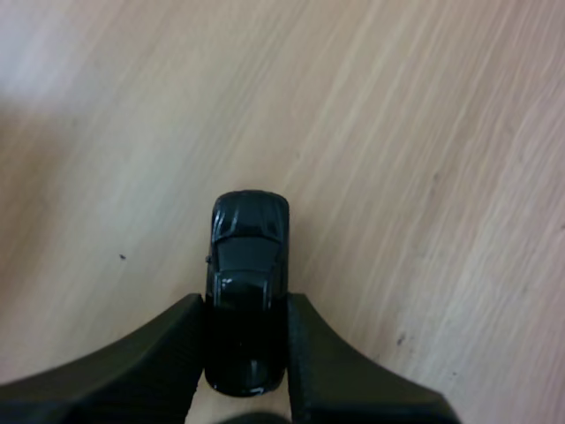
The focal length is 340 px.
[INFO] camera-nearest of the black car at (249,243) and the surface at (71,14): The black car at (249,243).
[INFO] more remote of the surface at (420,344) and the surface at (126,18): The surface at (126,18).
[INFO] range the surface at (420,344) to the black car at (249,243): 3.1 in.
